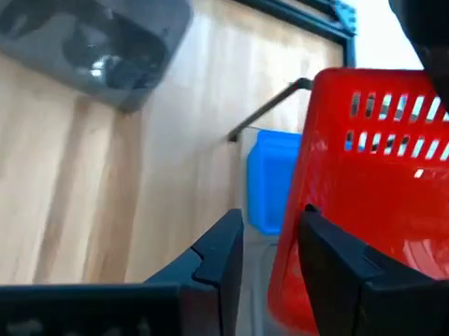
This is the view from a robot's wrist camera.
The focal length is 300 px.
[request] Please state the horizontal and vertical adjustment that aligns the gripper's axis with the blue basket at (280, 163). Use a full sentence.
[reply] The alignment correction needed for the blue basket at (280, 163) in the gripper frame is 37 millimetres to the right and 76 millimetres down.
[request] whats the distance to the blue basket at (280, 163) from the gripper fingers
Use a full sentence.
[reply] The gap between the jaw tips and the blue basket at (280, 163) is about 290 millimetres.
